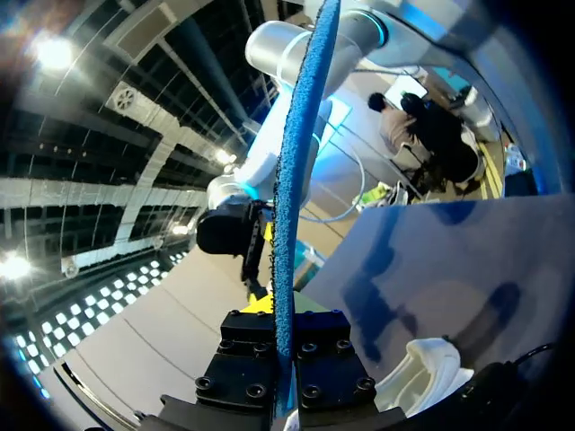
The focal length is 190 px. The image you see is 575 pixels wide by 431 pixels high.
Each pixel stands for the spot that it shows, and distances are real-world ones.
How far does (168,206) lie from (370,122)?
6.83m

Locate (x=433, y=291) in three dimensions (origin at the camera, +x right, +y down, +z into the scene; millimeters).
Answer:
(278, 134, 259)

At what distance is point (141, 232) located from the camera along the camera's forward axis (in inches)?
213.80

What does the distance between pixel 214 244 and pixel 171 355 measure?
85.29 inches

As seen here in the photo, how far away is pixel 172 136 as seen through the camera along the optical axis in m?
4.38

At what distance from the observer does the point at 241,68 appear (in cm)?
442.9

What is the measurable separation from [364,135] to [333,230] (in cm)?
120.8

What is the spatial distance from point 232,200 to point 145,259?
24.551ft

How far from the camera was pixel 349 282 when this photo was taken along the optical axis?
0.59m

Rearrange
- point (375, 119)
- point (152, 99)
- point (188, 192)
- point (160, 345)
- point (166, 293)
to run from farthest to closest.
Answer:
point (188, 192) > point (152, 99) > point (166, 293) > point (375, 119) > point (160, 345)

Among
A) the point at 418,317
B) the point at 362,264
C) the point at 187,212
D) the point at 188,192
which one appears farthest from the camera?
the point at 187,212

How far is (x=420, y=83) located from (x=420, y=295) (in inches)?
93.97

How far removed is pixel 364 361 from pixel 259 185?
44.9 cm

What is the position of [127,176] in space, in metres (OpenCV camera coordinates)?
(-4.552, -1.251, 3.937)

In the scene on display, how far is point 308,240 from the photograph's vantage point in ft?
7.81

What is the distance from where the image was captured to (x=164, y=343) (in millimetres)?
1465

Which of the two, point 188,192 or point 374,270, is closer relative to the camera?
point 374,270

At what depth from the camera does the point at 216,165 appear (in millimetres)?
6850

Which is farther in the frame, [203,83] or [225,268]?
[203,83]

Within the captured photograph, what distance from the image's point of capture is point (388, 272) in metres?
0.44

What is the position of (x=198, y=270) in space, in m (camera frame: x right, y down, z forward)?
(-1.239, 0.717, 2.422)

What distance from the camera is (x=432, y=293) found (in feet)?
0.85

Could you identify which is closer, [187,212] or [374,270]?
[374,270]
